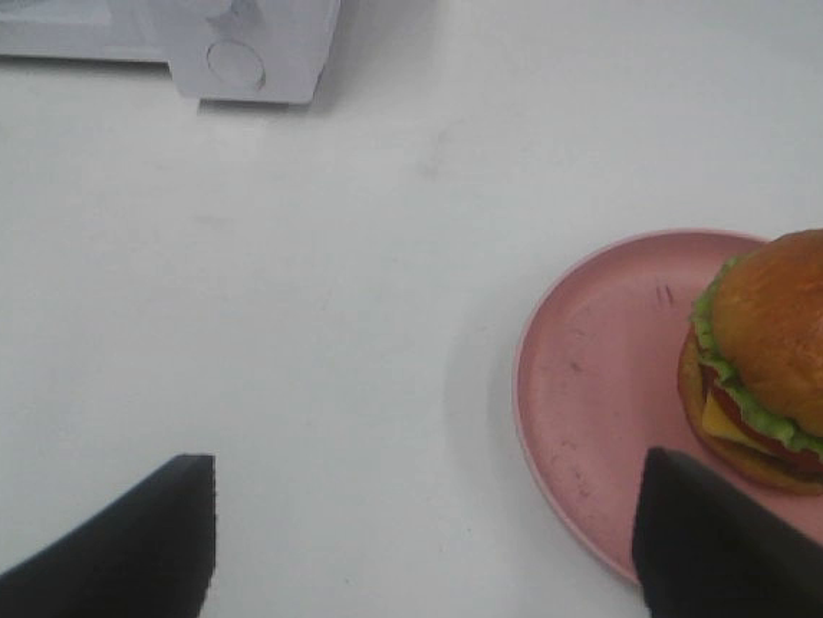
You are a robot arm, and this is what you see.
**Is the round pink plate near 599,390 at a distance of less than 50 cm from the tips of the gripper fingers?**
yes

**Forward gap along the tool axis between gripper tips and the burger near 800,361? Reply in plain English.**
The burger near 800,361 is 16.4 cm ahead.

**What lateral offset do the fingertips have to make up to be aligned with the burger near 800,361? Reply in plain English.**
Roughly 15.6 cm right for the burger near 800,361.

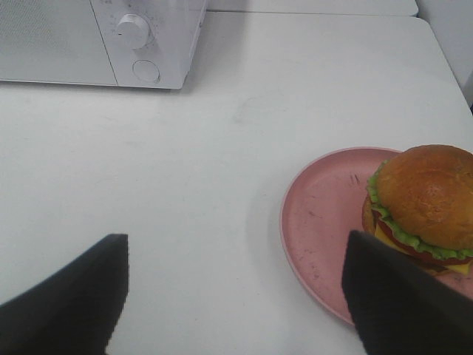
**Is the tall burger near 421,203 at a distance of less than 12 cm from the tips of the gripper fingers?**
no

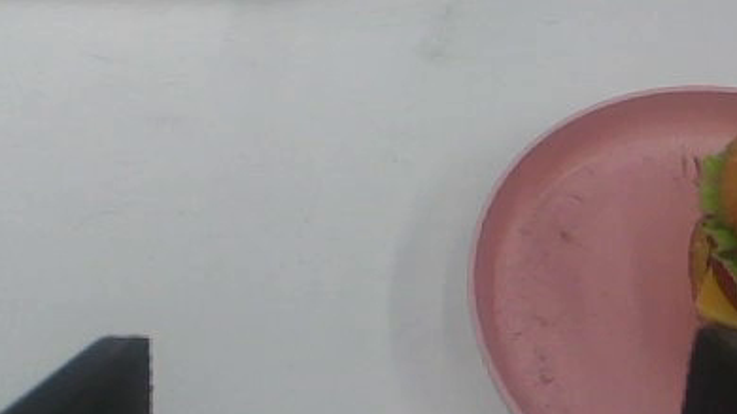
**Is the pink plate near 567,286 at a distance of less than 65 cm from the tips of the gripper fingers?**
yes

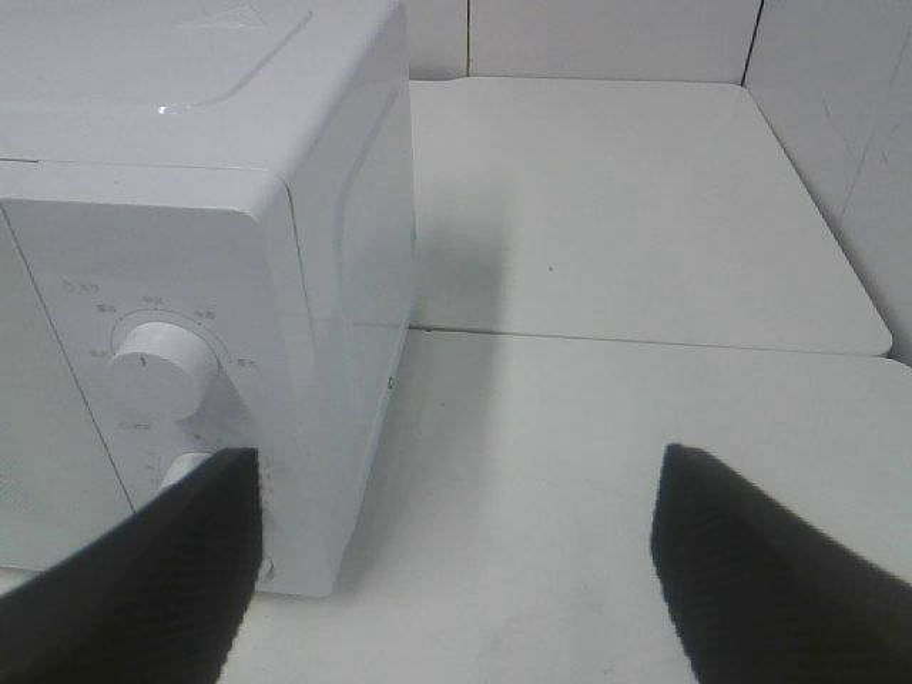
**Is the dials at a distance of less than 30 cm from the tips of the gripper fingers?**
yes

